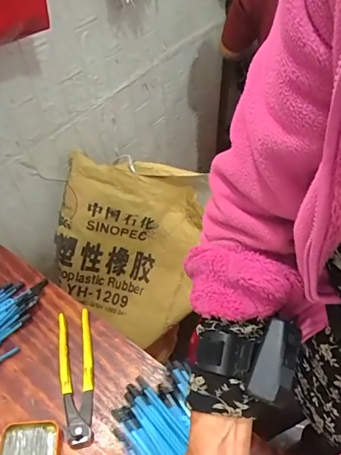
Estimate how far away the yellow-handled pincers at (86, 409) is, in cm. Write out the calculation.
Opposite edges: (82, 309), (88, 445)
Real size ~ 20.3 cm
Size in pixels = sqrt((88 - 82)**2 + (445 - 309)**2) = 136 px
Focal length ~ 380 px
Depth = focal length * real size / size in pixels = 380 * 20.3 / 136 = 56.7 cm
